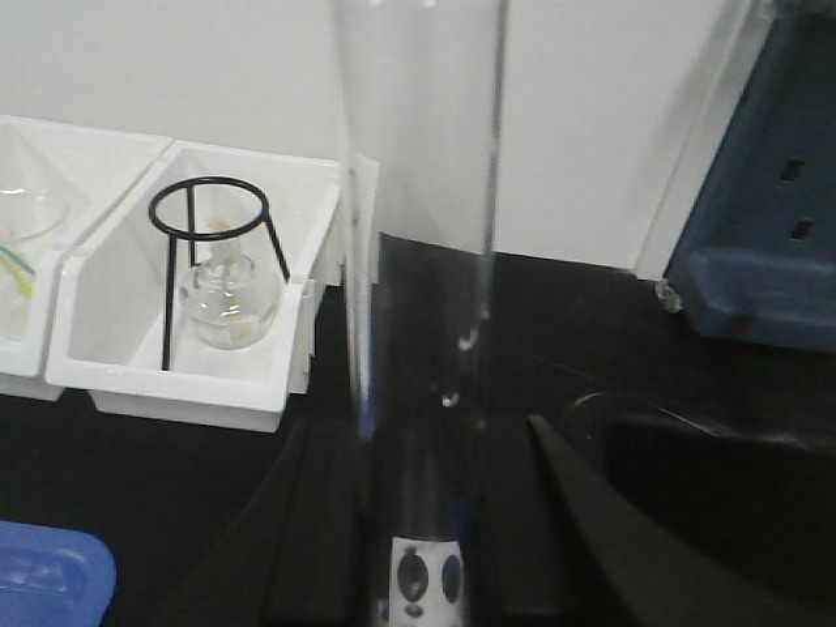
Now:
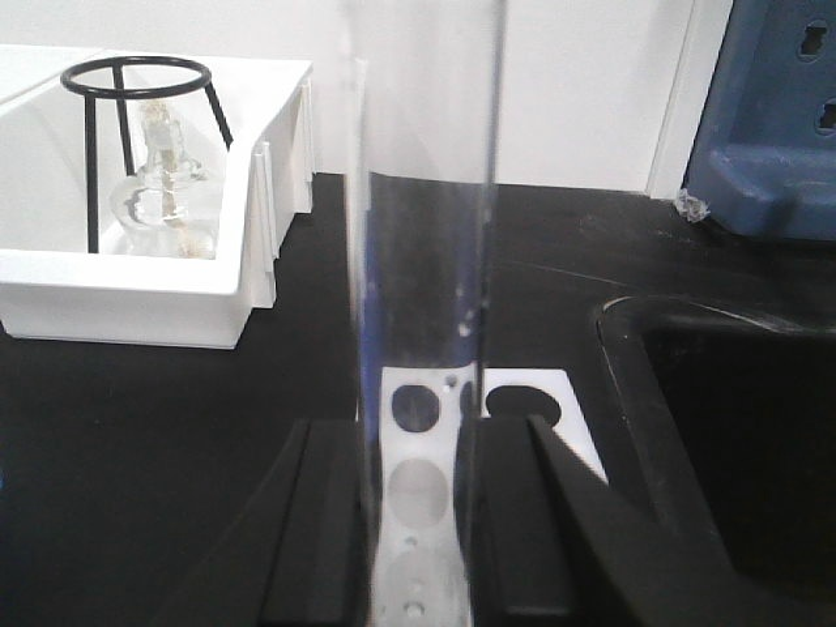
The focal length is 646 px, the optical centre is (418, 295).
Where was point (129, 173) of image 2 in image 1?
[193, 264]
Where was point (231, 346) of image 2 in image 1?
[273, 431]
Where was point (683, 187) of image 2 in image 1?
[665, 275]
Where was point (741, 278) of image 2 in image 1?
[697, 378]
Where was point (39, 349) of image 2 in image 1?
[125, 423]
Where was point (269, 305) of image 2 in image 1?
[303, 391]
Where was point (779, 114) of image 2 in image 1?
[755, 225]
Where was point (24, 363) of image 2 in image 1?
[115, 437]
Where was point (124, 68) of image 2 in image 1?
[193, 185]
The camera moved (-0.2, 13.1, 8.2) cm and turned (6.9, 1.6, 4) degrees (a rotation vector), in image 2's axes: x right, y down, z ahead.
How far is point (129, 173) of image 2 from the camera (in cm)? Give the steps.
Match in image 1: (193, 264)
Lens distortion: small
Without the rotation = (193, 264) rotated by (-6.9, -1.6, -4) degrees = (173, 359)
Shift in y = 359 - 173 = 186 px
Pixels from centre = 359 - 295 = 64 px
Depth = (focal length * move down - pixels from centre * move ahead) / shift = (646 * 13.1 - 64 * 8.2) / 186 = (8462.6 - 524.8) / 186 = 7937.8 / 186 = 42.7 cm
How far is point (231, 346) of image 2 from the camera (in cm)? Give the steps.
Match in image 1: (273, 431)
Lens distortion: small
Without the rotation = (273, 431) rotated by (-6.9, -1.6, -4) degrees = (262, 527)
Shift in y = 527 - 346 = 181 px
Pixels from centre = 527 - 295 = 232 px
Depth = (focal length * move down - pixels from centre * move ahead) / shift = (646 * 13.1 - 232 * 8.2) / 181 = (8462.6 - 1902.4) / 181 = 6560.2 / 181 = 36.2 cm
